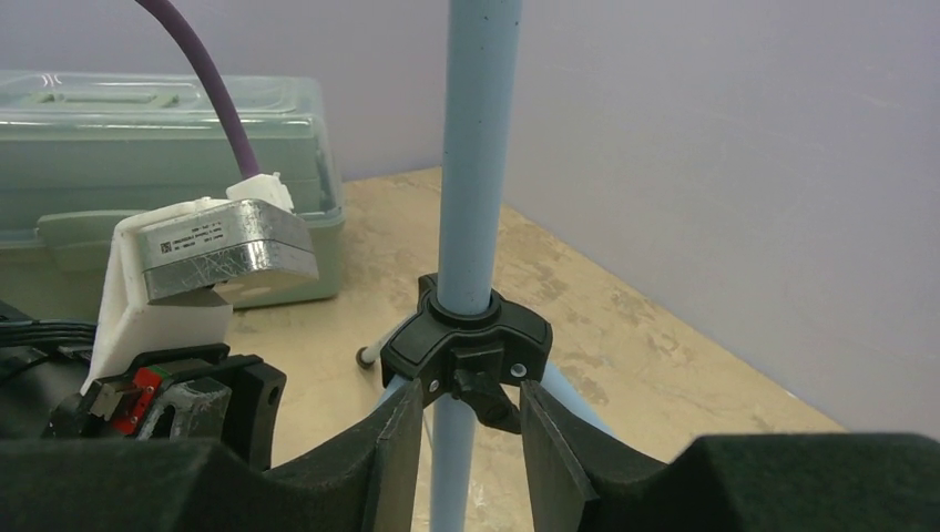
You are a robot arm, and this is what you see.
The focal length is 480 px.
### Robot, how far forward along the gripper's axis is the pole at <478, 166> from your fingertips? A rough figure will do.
Around 4 cm forward.

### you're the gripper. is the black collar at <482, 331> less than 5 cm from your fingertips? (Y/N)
Y

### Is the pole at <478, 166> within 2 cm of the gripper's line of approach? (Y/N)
N

